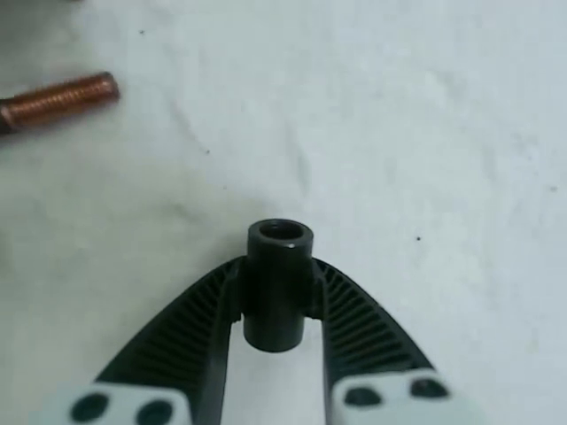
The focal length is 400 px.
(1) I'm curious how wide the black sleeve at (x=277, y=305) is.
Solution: I'd estimate 2.3 centimeters.
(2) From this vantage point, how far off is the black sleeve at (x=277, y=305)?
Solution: It's about 12.2 centimeters away.
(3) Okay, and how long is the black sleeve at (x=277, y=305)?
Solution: That's around 4.3 centimeters.
